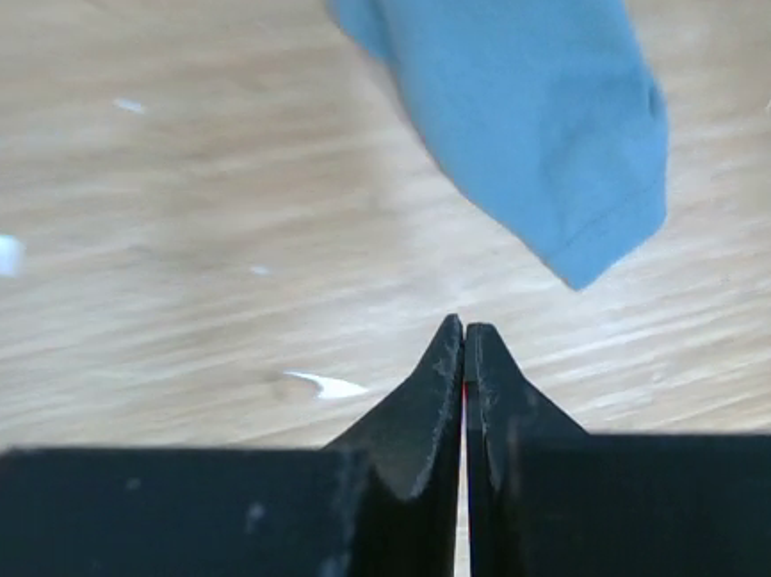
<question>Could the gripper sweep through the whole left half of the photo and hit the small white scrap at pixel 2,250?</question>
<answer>yes</answer>
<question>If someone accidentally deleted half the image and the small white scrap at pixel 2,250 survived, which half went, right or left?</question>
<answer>right</answer>
